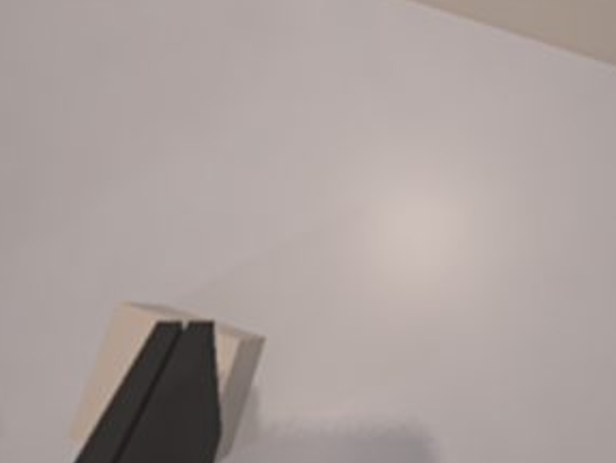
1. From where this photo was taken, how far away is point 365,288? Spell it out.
Nineteen centimetres
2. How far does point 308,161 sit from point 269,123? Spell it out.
Two centimetres
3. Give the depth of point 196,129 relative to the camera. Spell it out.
Twenty centimetres
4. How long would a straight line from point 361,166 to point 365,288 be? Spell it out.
Four centimetres
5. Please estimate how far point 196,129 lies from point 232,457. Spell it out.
Ten centimetres
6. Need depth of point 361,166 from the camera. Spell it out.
Nineteen centimetres
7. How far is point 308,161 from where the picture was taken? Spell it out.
Twenty centimetres
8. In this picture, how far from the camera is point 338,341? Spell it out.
Nineteen centimetres
